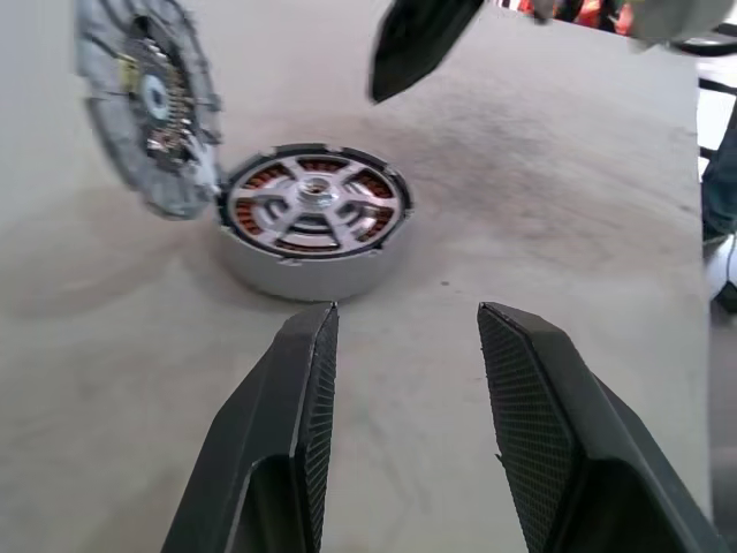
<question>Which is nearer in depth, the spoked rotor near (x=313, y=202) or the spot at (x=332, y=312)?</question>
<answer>the spot at (x=332, y=312)</answer>
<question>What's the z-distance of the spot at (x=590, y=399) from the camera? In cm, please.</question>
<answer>6.4 cm</answer>
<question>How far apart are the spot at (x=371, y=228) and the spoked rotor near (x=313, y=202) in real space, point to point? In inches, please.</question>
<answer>1.0 in</answer>
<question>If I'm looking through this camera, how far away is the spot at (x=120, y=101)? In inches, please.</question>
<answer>4.6 in</answer>
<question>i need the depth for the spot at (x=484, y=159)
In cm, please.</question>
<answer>26.5 cm</answer>
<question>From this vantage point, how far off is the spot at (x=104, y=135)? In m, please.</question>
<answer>0.109 m</answer>
